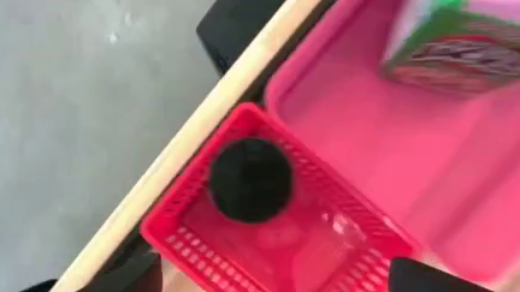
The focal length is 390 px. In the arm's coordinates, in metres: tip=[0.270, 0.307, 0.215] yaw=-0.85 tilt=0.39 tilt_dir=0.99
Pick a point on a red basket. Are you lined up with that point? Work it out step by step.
Red basket: at (293, 269)
Going straight down, the gripper lands at: (283, 235)
Offset right in the picture ≈ 0.007 m
Offset up in the picture ≈ -0.028 m
Picture right, in the arm's axes = (cos(yaw), sin(yaw)) = (cos(-0.85), sin(-0.85)) = (0.660, -0.751)
Picture up, in the arm's axes = (-sin(yaw), cos(yaw)) = (0.751, 0.660)
Move = offset right · picture right + offset up · picture up = 0.007 · (0.660, -0.751) + (-0.028) · (0.751, 0.660) = (-0.016, -0.024) m
Target = tip + move = (0.270, 0.307) + (-0.016, -0.024) = (0.254, 0.283) m
Length of the move = √((-0.016)² + (-0.024)²) = 0.029 m
Lined up (within 0.02 m)? 0.029 ≥ 0.02, so no
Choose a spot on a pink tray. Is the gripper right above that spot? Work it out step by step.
Pink tray: at (474, 167)
Going straight down, the gripper lands at: (283, 235)
Offset right in the picture ≈ 0.145 m
Offset up in the picture ≈ 0.052 m
Picture right, in the arm's axes = (cos(yaw), sin(yaw)) = (cos(-0.85), sin(-0.85)) = (0.660, -0.751)
Picture up, in the arm's axes = (-sin(yaw), cos(yaw)) = (0.751, 0.660)
Move = offset right · picture right + offset up · picture up = 0.145 · (0.660, -0.751) + 0.052 · (0.751, 0.660) = (0.135, -0.075) m
Target = tip + move = (0.270, 0.307) + (0.135, -0.075) = (0.405, 0.232) m
Length of the move = √(0.135² + (-0.075)²) = 0.154 m
Lined up (within 0.02 m)? 0.154 ≥ 0.02, so no
